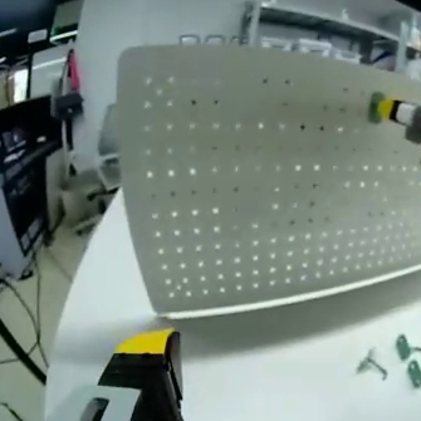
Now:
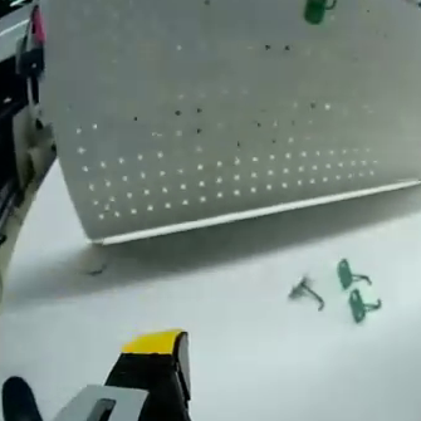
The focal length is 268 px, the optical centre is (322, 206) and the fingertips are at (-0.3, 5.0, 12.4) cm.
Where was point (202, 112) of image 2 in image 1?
[259, 190]
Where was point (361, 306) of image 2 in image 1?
[419, 374]
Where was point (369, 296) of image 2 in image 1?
out of view
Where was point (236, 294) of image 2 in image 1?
[306, 369]
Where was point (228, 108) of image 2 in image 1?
[280, 186]
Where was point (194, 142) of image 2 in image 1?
[250, 219]
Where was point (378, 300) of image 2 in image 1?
out of view
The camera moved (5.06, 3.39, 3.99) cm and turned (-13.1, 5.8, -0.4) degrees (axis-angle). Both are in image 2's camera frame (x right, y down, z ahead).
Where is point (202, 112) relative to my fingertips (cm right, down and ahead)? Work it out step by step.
Same point in image 1: (259, 190)
Lens distortion: too large to triangulate
Estimated depth ≈ 28.0 cm
Right of the camera ≈ -14.1 cm
Down from the camera ≈ -11.1 cm
From the fingertips = (right, down, depth) − fingertips = (-14.1, -11.1, 28.0) − (-0.3, 5.0, 12.4) = (-13.8, -16.1, 15.6) cm
Between the fingers? no
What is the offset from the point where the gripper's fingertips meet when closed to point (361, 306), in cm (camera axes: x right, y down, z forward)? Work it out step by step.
Same point in image 1: (419, 374)
Lens distortion: too large to triangulate
Estimated depth ≈ 30.2 cm
Right of the camera ≈ 4.7 cm
Down from the camera ≈ 11.9 cm
From the fingertips = (right, down, depth) − fingertips = (4.7, 11.9, 30.2) − (-0.3, 5.0, 12.4) = (5.0, 6.9, 17.8) cm
Between the fingers? no
